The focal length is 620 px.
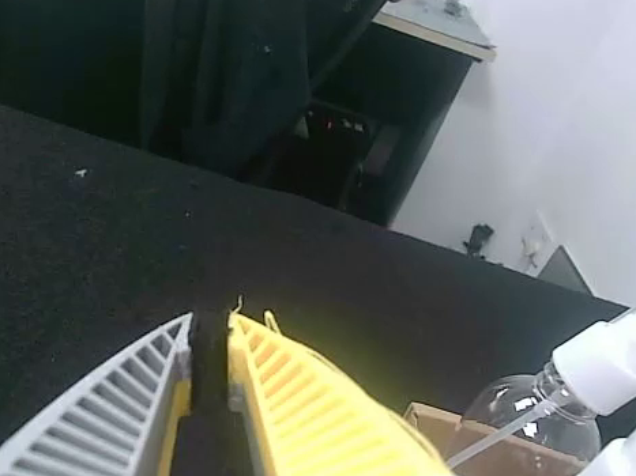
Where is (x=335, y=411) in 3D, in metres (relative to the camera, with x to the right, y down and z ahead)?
(0.003, 0.028, 0.102)

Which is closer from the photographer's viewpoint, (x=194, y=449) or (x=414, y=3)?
(x=194, y=449)

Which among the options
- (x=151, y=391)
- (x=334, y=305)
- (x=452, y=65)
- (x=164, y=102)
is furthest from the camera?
(x=452, y=65)

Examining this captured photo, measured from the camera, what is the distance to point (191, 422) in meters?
0.281

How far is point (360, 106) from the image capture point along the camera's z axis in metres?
1.984

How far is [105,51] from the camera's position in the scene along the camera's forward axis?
0.651 metres

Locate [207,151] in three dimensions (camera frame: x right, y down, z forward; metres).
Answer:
(-0.121, -0.095, 0.665)

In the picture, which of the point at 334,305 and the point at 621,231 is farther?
the point at 621,231

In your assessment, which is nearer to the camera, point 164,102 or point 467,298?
point 467,298

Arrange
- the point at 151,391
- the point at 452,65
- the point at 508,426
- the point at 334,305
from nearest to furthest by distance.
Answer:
the point at 151,391 < the point at 508,426 < the point at 334,305 < the point at 452,65

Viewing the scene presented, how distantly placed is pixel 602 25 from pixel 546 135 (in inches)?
12.98

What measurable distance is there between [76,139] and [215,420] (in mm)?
255

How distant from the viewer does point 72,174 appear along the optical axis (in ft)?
1.323

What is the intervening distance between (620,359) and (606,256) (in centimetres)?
135.4

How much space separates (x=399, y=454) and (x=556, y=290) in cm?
45.8

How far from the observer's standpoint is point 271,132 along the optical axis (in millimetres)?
659

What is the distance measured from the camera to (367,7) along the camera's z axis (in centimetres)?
69.9

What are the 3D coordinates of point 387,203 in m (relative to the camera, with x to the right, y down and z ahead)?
(0.246, -0.124, 2.221)

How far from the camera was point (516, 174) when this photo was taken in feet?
6.463

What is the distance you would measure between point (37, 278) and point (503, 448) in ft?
0.784

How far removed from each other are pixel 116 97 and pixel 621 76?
4.465ft

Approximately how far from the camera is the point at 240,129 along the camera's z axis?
0.652 m

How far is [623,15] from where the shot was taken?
1.655m
